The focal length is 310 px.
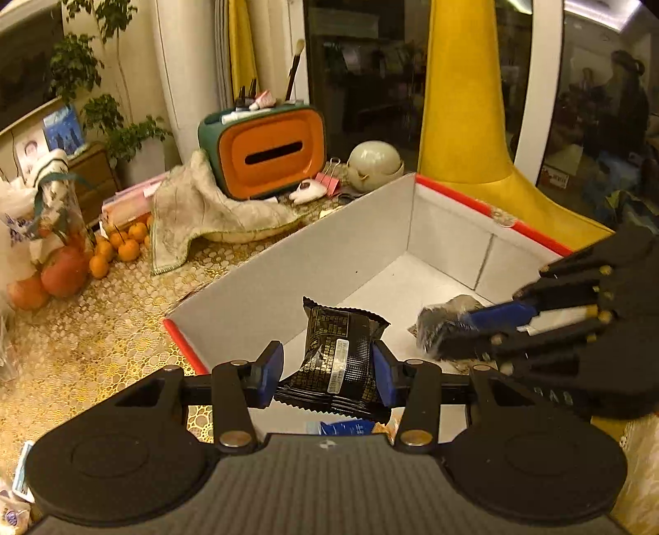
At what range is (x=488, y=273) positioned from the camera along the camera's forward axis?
0.297m

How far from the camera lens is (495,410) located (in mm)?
64

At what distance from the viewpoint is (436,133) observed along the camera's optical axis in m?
0.509

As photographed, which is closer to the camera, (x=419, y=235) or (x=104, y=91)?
(x=419, y=235)

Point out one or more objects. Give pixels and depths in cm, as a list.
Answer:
- round beige pot (375,163): 44.6 cm
- orange tissue holder (270,152): 45.5 cm
- crumpled cloth (206,210): 44.1 cm
- white cardboard box (288,264): 24.3 cm
- black snack packet (340,354): 13.8 cm

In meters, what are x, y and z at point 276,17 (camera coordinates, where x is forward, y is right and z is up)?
(1.062, -0.238, 1.209)

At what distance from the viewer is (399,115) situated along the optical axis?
7.141 ft

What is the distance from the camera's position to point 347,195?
0.484 metres

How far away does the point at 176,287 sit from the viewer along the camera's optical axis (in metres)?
0.360

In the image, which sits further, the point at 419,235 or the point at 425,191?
the point at 419,235

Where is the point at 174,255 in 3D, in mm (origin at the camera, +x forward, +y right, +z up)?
(395, -213, 27)

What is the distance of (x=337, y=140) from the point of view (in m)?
2.027

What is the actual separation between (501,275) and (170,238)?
43.4 cm

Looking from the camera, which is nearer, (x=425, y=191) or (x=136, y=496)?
(x=136, y=496)

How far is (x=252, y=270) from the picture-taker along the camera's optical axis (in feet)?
0.717

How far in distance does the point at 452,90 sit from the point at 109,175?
1.453 m

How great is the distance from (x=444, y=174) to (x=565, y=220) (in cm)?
29.7

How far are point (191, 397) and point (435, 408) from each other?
0.072 m
